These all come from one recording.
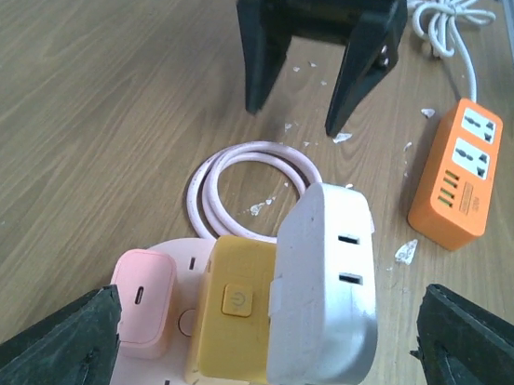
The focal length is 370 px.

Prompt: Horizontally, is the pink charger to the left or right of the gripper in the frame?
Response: Left.

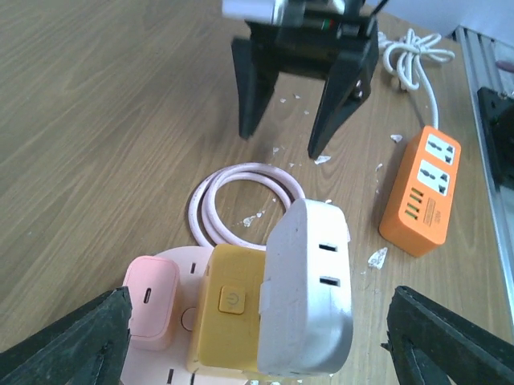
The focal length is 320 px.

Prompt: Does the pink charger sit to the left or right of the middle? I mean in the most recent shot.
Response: Left.

